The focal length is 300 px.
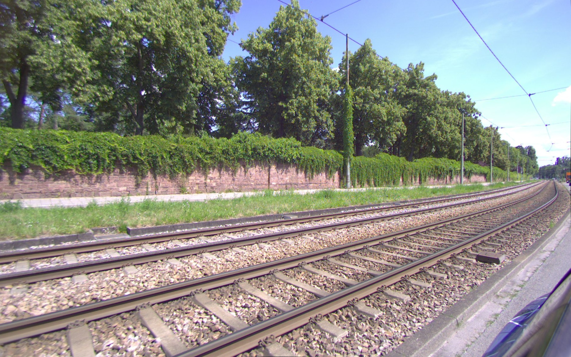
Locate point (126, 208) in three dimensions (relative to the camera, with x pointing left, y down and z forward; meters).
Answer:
(4.61, 0.95, 8.79)

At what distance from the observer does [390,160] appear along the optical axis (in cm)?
2876

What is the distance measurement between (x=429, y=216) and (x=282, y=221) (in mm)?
5568

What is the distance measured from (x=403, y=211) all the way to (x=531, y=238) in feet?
17.7

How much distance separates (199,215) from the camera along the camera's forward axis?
27.4 ft

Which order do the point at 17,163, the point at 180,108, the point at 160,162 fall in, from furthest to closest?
the point at 180,108 > the point at 160,162 > the point at 17,163

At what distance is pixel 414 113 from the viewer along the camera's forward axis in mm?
40263

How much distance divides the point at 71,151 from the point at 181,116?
7.82 m

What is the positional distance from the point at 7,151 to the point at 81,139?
8.15ft

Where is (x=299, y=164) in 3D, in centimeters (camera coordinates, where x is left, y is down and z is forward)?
(-130, -72, 2123)

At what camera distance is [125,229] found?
706 centimetres

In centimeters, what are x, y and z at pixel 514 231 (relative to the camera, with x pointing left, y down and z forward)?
(-628, 145, 794)

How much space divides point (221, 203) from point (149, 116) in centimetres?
1077

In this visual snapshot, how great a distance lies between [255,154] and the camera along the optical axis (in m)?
18.6

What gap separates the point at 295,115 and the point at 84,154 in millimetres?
15622

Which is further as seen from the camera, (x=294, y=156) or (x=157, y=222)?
(x=294, y=156)

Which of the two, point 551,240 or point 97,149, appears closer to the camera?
point 551,240

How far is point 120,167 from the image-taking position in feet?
45.6

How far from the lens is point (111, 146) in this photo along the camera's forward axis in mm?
13380

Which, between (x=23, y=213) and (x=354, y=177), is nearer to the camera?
(x=23, y=213)

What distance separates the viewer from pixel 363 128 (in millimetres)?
32390

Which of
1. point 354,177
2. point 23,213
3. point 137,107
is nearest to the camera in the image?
point 23,213

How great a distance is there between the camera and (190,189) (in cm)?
1614
